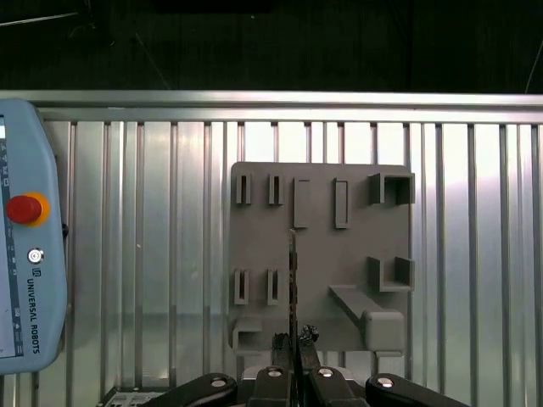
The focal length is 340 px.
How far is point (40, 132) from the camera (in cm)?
35.8
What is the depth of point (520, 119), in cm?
40.4
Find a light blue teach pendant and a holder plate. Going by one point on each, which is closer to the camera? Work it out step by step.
Light blue teach pendant: at (25, 255), depth ≈ 35.5 cm
Holder plate: at (339, 255), depth ≈ 39.0 cm
Compare the depths: 35.5 < 39.0
Closer: light blue teach pendant
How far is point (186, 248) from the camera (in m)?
0.393
